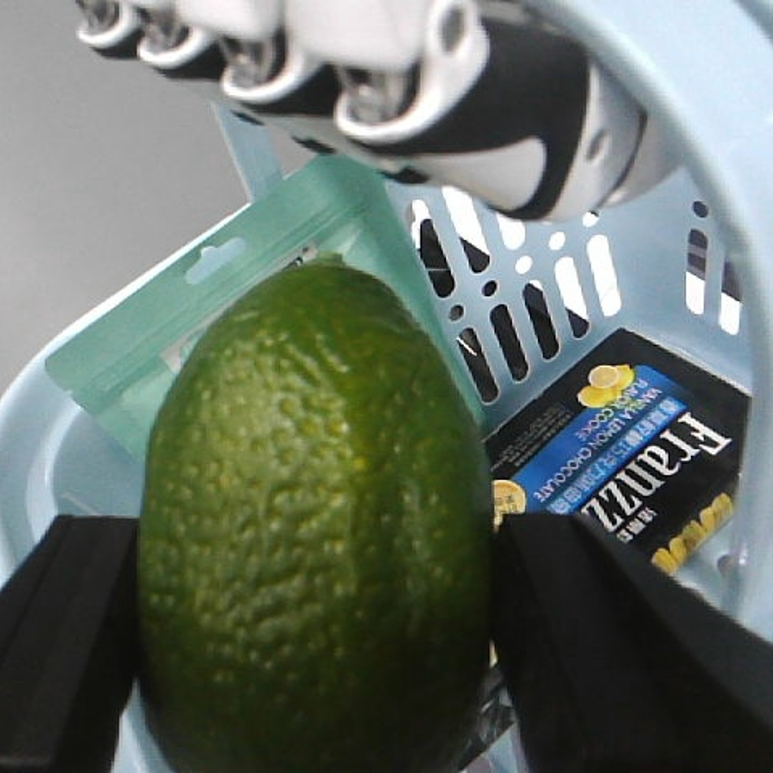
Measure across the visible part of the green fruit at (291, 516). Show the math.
Actual size ≈ 5.0 cm
Edges: (142, 516), (490, 516)
Size in pixels = 490 - 142 = 348 px
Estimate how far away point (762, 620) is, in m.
0.142
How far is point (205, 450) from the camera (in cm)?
11.0
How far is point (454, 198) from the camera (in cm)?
34.7
